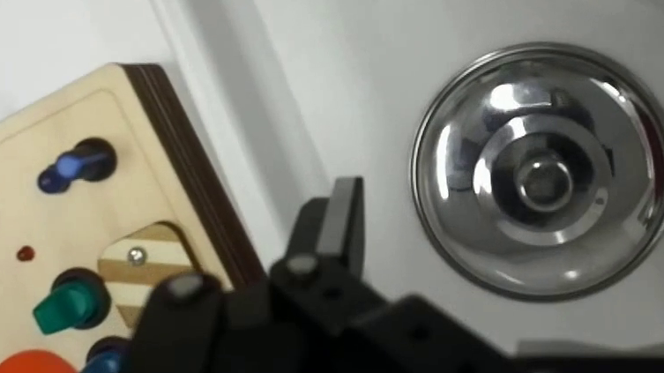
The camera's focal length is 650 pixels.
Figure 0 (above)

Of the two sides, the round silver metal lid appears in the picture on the right.
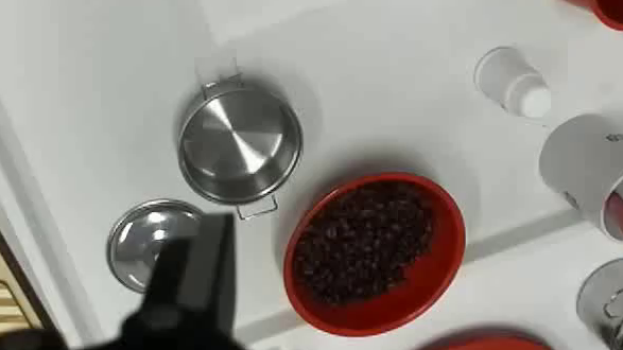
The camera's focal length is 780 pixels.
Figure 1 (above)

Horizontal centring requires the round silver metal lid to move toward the right.
